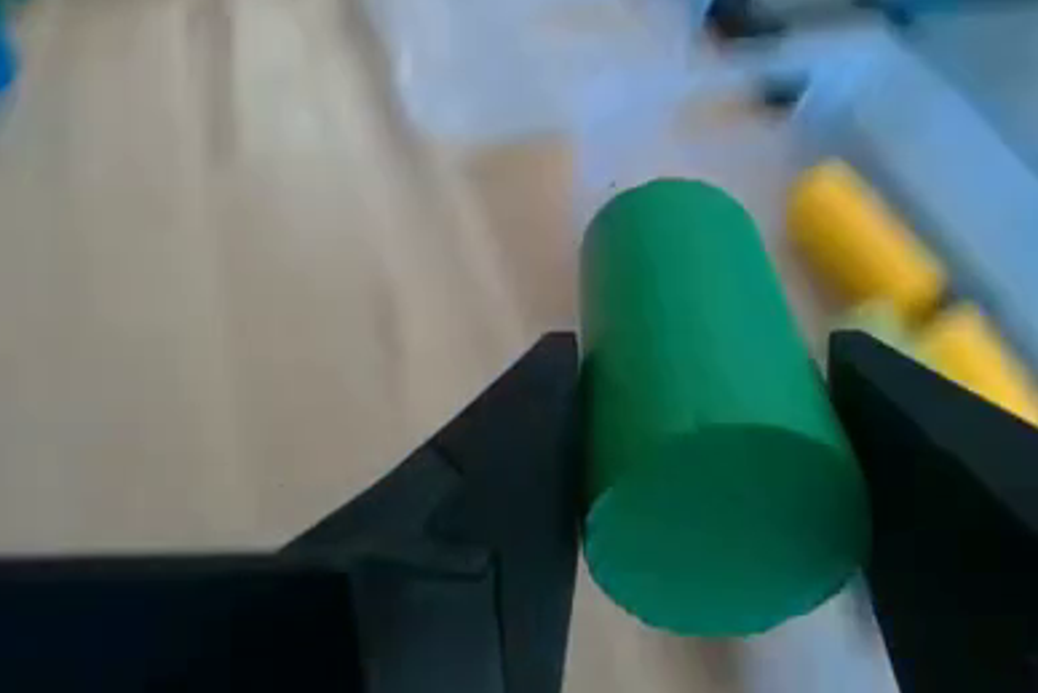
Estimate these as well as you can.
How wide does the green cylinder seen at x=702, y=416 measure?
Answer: That'd be about 2.4 centimetres.
